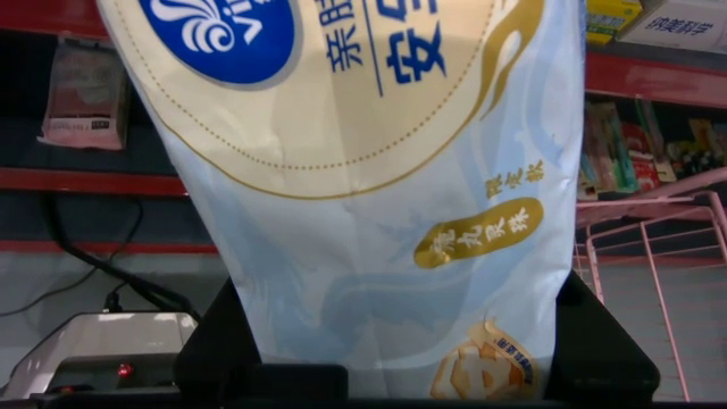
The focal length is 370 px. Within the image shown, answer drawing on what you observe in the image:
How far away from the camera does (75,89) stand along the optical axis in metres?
0.653

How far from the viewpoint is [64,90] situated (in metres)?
0.650

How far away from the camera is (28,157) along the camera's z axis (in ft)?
2.106

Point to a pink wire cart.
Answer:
(670, 261)

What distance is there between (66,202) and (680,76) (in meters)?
1.289

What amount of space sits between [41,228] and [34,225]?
0.018 meters

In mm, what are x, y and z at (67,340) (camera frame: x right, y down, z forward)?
(-690, 312, 868)

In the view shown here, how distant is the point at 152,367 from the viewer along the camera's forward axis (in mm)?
815

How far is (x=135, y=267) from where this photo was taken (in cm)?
105.8

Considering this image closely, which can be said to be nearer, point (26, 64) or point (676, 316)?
point (26, 64)

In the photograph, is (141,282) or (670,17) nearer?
(670,17)

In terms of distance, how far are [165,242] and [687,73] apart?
3.675ft

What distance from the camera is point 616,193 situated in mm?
813

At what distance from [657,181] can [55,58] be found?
49.63 inches

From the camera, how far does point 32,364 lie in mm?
852

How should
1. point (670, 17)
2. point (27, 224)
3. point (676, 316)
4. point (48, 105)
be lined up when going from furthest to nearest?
point (676, 316), point (27, 224), point (48, 105), point (670, 17)

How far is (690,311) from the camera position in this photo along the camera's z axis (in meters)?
1.375

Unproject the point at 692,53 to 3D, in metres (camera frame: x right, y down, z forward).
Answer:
(0.352, -0.164, 0.391)
